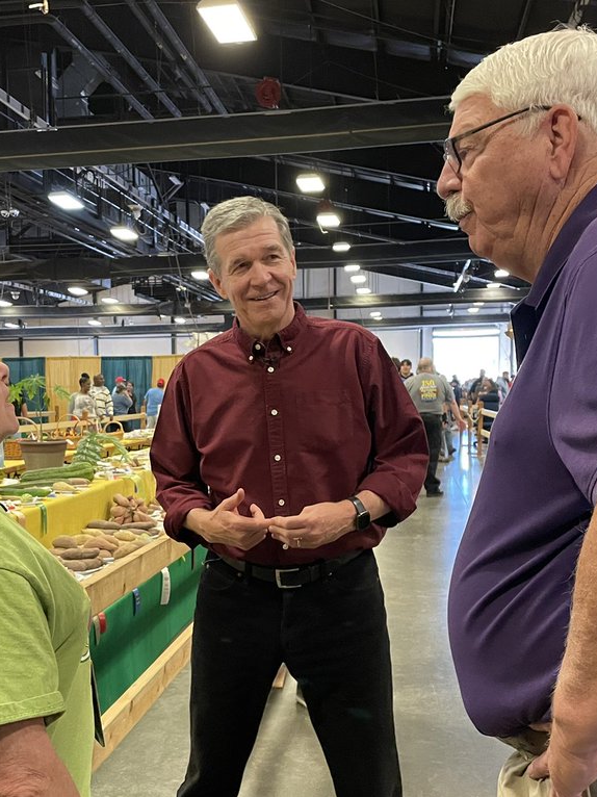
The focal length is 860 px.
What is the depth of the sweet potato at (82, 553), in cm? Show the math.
Endpoints: (59, 554), (100, 552)
Actual size ≈ 17.7 cm
Size in the image = sqrt((100 - 59)^2 + (554 - 552)^2) = 41 px
Distance = focal length * actual size / size in the image = 860 * 17.7 / 41 = 371.3 cm
